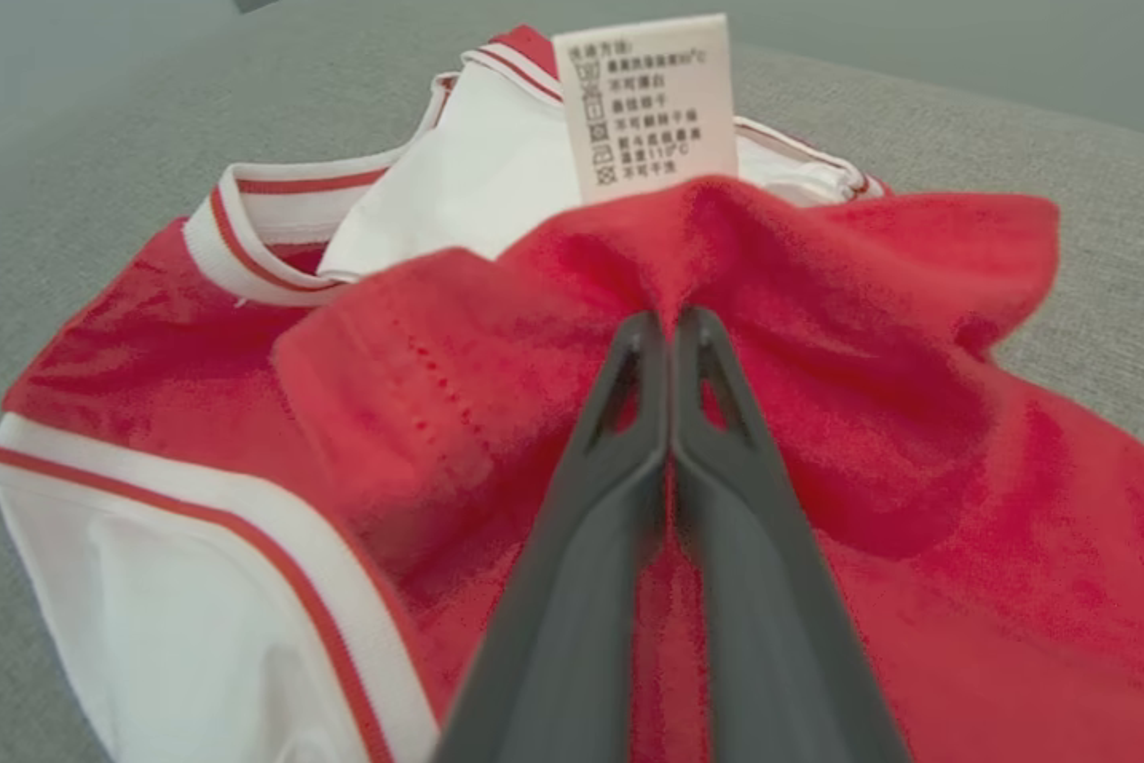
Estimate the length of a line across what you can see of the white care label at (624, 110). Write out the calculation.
True span ≈ 2.6 cm
Endpoints: (566, 120), (732, 92)
Span in pixels = √((732 - 566)² + (120 - 92)²) = 168 px
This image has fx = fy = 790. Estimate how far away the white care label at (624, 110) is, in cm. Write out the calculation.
Depth = focal length · true span / span in pixels = 790 · 2.6 / 168 = 12.2 cm
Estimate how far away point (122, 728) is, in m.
0.144
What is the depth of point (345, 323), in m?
0.100
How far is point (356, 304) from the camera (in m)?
0.100
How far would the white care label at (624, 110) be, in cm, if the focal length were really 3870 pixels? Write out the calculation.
Depth = focal length · true span / span in pixels = 3870 · 2.6 / 168 = 59.9 cm
